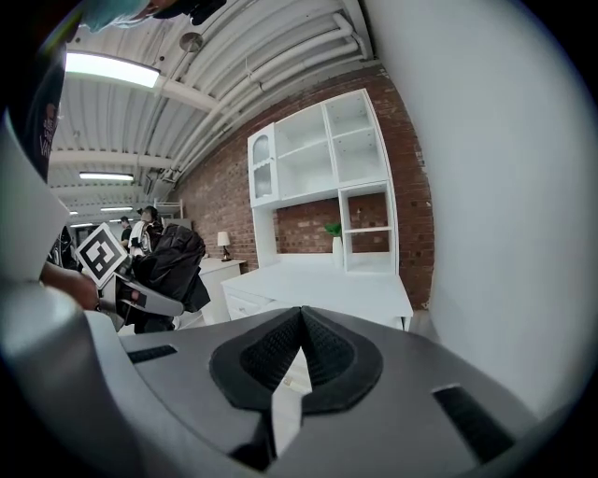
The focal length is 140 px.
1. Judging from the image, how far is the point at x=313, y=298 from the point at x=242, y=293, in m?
0.425 m
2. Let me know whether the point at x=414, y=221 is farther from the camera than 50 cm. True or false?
true
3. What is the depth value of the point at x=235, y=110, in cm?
126.1 cm
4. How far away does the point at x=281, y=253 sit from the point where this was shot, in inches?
55.6 in
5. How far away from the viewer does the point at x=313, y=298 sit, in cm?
57.7 cm
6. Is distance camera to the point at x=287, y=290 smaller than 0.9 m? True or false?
true
